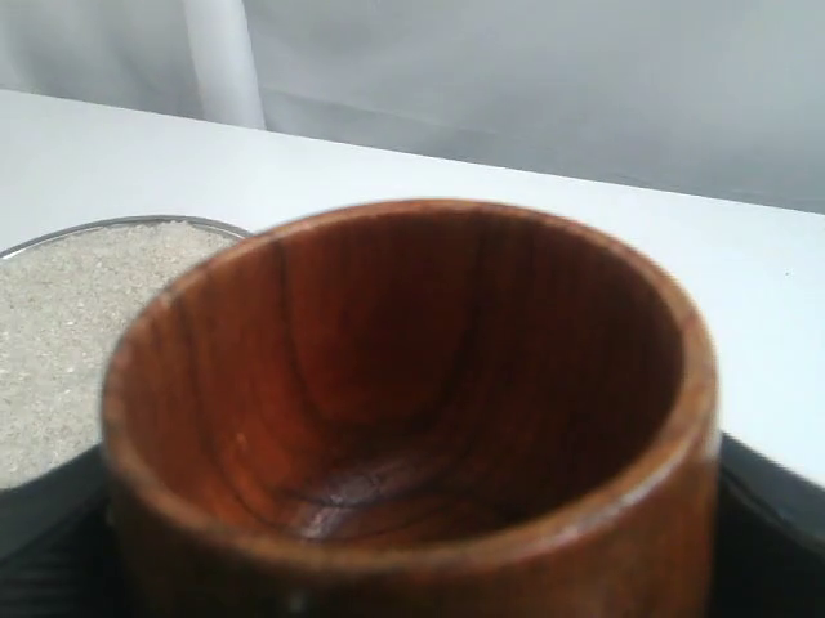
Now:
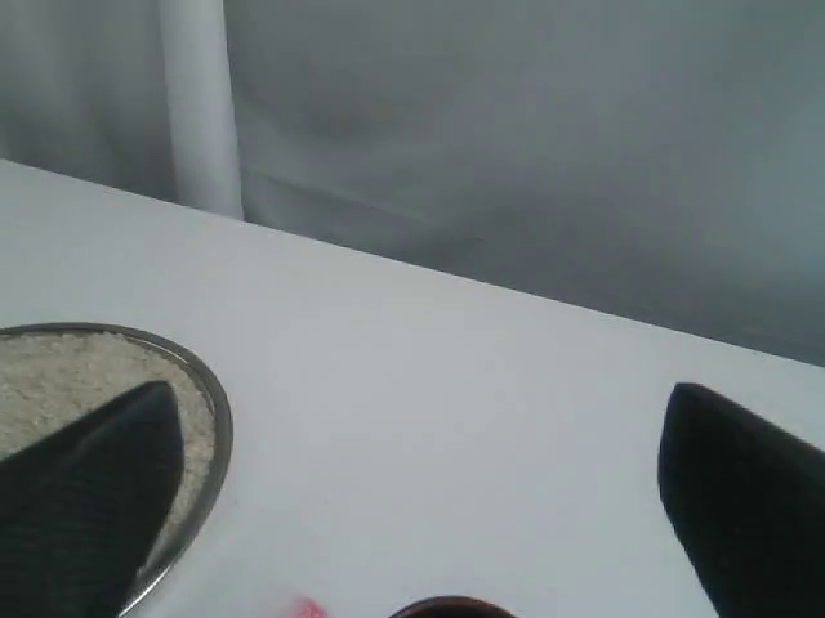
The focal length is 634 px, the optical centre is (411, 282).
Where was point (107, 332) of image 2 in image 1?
[173, 221]
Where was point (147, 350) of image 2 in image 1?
[210, 233]
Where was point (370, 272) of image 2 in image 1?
[390, 164]
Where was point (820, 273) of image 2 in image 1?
[799, 130]
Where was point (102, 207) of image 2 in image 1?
[139, 129]
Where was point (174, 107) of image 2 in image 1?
[194, 29]
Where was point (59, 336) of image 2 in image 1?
[133, 227]
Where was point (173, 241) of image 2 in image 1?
[209, 153]
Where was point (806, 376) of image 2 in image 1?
[782, 216]
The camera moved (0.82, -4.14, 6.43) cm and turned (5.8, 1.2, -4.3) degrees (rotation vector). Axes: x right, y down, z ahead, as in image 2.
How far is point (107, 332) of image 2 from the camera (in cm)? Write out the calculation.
In image 1: (173, 221)
Lens distortion: small
Without the rotation = (173, 221) rotated by (-5.8, -1.2, 4.3) degrees = (162, 267)
Shift in y = 267 - 332 = -65 px
Pixels from centre = 267 - 282 = -15 px
Depth = (focal length * move down - pixels from centre * move ahead) / shift = (634 * (-4.14) - (-15) * 6.43) / (-65) = (-2624.76 - (-96.45)) / (-65) = -2528.31 / (-65) = 38.9 cm
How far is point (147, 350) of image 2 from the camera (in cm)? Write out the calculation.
In image 1: (210, 233)
Lens distortion: small
Without the rotation = (210, 233) rotated by (-5.8, -1.2, 4.3) degrees = (198, 282)
Shift in y = 282 - 350 = -68 px
Pixels from centre = 282 - 282 = 0 px
Depth = (focal length * move down - pixels from centre * move ahead) / shift = (634 * (-4.14) - 0 * 6.43) / (-68) = (-2624.76 - 0) / (-68) = -2624.76 / (-68) = 38.6 cm
